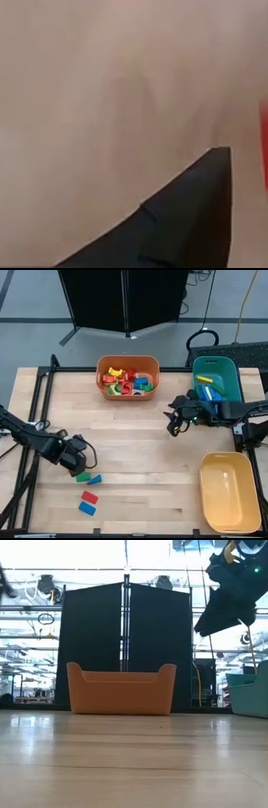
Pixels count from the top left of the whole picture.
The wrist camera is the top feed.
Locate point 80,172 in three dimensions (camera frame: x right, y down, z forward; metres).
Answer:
(-0.018, 0.013, 0.178)

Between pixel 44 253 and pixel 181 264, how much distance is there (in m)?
0.132

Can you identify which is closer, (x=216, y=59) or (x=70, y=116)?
(x=216, y=59)

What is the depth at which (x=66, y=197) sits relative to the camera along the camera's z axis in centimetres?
18.2

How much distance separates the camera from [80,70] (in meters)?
0.171

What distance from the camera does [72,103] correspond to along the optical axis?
174mm

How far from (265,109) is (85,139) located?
0.064 m

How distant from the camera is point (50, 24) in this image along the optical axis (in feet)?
0.559

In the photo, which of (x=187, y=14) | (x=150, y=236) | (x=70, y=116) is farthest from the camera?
(x=70, y=116)

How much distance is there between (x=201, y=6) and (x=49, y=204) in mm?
90

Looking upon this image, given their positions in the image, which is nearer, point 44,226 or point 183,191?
point 183,191

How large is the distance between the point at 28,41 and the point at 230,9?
0.234 ft

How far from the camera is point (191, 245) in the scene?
7.0cm

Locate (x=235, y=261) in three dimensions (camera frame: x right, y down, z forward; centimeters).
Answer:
(3.5, 4.5, 16.7)

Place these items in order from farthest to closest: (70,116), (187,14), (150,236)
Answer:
(70,116) → (187,14) → (150,236)

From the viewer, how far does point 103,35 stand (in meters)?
0.165

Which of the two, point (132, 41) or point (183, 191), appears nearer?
point (183, 191)

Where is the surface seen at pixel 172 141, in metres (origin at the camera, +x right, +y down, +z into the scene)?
(0.013, 0.002, 0.165)

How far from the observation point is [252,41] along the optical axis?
149 mm

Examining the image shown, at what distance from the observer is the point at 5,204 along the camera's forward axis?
190mm

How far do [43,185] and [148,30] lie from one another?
0.223 ft

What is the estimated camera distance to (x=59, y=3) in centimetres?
16.8

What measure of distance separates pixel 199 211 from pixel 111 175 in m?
0.102
